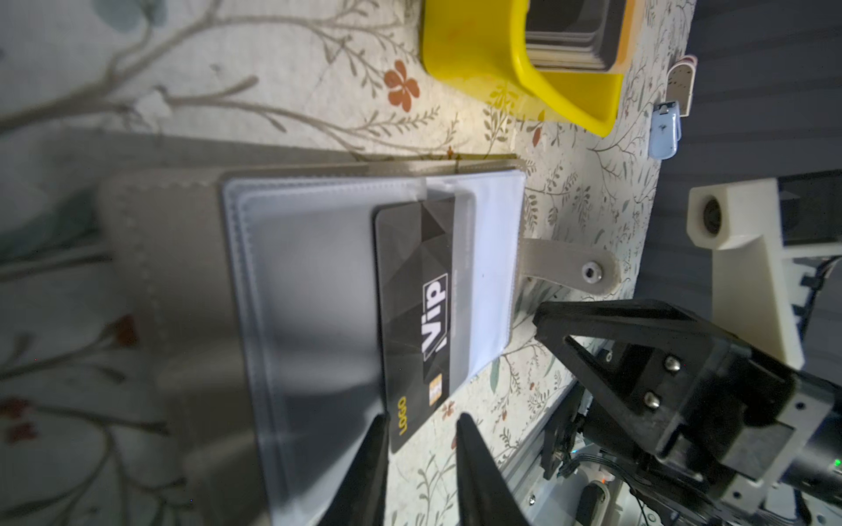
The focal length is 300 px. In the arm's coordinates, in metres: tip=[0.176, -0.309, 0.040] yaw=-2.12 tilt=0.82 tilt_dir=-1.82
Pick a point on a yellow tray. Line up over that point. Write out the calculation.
Yellow tray: at (475, 57)
Where the gripper would land: (389, 411)
Offset right in the picture ≈ 0.021 m
Offset up in the picture ≈ 0.104 m
Picture right, in the arm's axes = (cos(yaw), sin(yaw)) = (cos(-2.12), sin(-2.12)) = (-0.522, -0.853)
Picture up, in the arm's axes = (-sin(yaw), cos(yaw)) = (0.853, -0.522)
Move = offset right × picture right + offset up × picture up = 0.021 × (-0.522, -0.853) + 0.104 × (0.853, -0.522) = (0.078, -0.072) m
New position = tip + move = (0.176, -0.309) + (0.078, -0.072) = (0.254, -0.381) m
Length of the move = √(0.078² + (-0.072)²) = 0.106 m
Lined up before the move (within 0.02 m)? 0.106 ≥ 0.02, so no
